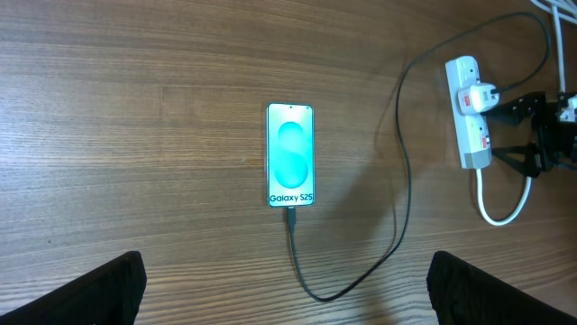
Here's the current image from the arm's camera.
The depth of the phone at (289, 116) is 419 millimeters.
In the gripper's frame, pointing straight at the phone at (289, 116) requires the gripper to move down.
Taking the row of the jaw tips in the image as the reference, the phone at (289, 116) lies above it.
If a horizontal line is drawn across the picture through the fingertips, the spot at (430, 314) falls below it.
